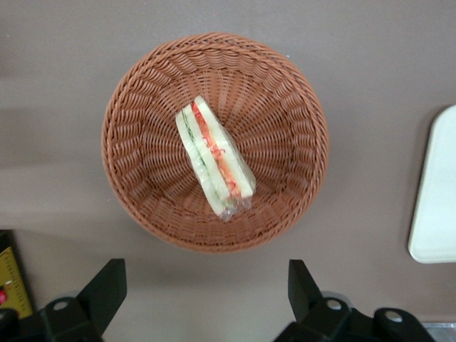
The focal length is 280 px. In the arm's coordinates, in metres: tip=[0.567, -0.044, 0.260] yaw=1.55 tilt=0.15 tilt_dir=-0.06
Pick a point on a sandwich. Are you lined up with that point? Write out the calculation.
Sandwich: at (225, 177)
Spot straight below the gripper: (218, 180)
Offset right in the image ~ 0.007 m
Offset up in the image ~ 0.002 m
Image right, in the arm's axes = (cos(yaw), sin(yaw)) = (cos(1.55), sin(1.55)) = (0.021, 1.000)
Image up, in the arm's axes = (-sin(yaw), cos(yaw)) = (-1.000, 0.021)
Move = offset right * image right + offset up * image up = 0.007 * (0.021, 1.000) + 0.002 * (-1.000, 0.021) = (-0.002, 0.007) m
Goal = tip + move = (0.567, -0.044) + (-0.002, 0.007) = (0.565, -0.037) m
Length of the move = sqrt((-0.002)**2 + 0.007**2) = 0.007 m
Lined up (within 0.02 m)? 0.007 < 0.02, so yes
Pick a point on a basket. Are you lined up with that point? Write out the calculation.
Basket: at (260, 96)
Spot straight below the gripper: (218, 180)
Offset right in the image ~ 0.054 m
Offset up in the image ~ 0.084 m
Image right, in the arm's axes = (cos(yaw), sin(yaw)) = (cos(1.55), sin(1.55)) = (0.021, 1.000)
Image up, in the arm's axes = (-sin(yaw), cos(yaw)) = (-1.000, 0.021)
Move = offset right * image right + offset up * image up = 0.054 * (0.021, 1.000) + 0.084 * (-1.000, 0.021) = (-0.083, 0.056) m
Goal = tip + move = (0.567, -0.044) + (-0.083, 0.056) = (0.484, 0.012) m
Length of the move = sqrt((-0.083)**2 + 0.056**2) = 0.100 m
Lined up (within 0.02 m)? 0.100 >= 0.02, so no
